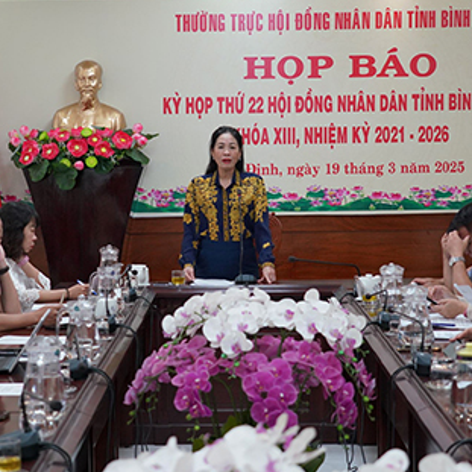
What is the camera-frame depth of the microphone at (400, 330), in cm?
389.6
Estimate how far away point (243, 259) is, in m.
4.916
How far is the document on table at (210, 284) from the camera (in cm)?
505.3
